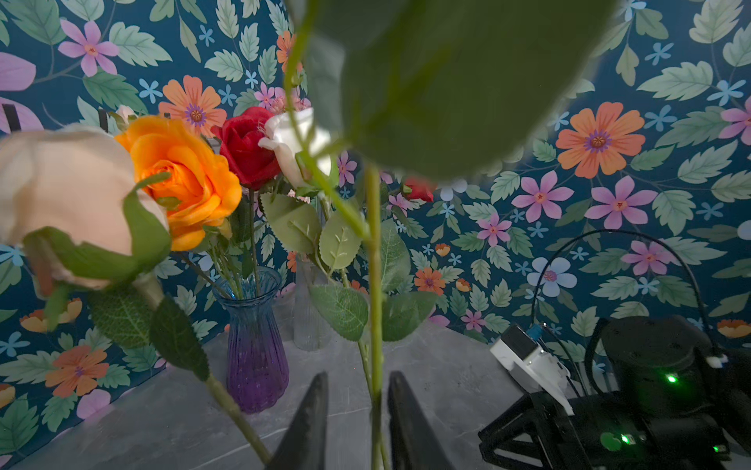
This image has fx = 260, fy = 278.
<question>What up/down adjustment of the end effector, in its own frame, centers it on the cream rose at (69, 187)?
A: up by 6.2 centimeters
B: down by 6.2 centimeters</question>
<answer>A</answer>
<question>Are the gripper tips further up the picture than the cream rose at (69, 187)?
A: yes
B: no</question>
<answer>B</answer>
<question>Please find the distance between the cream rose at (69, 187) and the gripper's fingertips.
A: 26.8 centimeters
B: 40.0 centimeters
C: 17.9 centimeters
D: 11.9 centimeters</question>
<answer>D</answer>
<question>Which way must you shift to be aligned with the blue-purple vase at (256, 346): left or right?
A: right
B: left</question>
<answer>B</answer>
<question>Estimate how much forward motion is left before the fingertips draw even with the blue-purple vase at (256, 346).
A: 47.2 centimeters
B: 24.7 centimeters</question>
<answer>B</answer>
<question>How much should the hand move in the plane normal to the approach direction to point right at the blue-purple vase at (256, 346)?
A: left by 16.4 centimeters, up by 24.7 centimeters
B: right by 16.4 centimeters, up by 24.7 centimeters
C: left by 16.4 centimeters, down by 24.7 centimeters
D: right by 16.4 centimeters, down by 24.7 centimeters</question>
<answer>C</answer>
